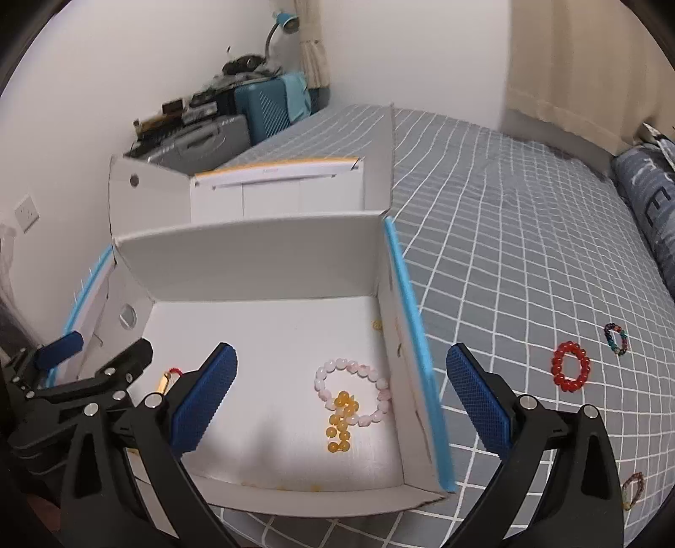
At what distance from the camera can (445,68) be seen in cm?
77.3

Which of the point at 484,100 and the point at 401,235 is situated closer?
the point at 401,235

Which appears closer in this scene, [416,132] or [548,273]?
[548,273]

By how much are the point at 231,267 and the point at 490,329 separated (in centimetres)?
31.4

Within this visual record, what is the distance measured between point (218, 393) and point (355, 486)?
17.3cm

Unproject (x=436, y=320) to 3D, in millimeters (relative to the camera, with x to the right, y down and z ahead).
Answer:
(109, 55, 293)

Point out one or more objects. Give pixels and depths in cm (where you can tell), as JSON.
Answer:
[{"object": "grey checked bedsheet", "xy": [506, 253], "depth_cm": 38.9}, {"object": "open white box", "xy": [253, 253], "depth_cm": 26.1}, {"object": "dark pillow", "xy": [650, 198]}, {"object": "brownish bracelet", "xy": [633, 489]}, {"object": "red bead bracelet", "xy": [571, 372]}, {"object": "pink bead bracelet", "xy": [352, 390]}]

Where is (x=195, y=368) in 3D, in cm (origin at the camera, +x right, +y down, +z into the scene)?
(-17.0, 10.7, 24.8)

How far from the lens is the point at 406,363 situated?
0.17 metres

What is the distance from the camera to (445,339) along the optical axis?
0.27 metres

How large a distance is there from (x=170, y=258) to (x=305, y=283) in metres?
0.17

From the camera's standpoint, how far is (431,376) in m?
0.13

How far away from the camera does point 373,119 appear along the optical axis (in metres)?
0.92

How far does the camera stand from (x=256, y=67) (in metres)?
0.78

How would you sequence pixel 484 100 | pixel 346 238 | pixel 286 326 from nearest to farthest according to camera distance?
pixel 346 238 → pixel 286 326 → pixel 484 100

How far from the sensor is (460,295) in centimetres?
32.0

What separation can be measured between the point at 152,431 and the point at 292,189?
44.6cm

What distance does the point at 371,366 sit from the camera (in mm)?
255
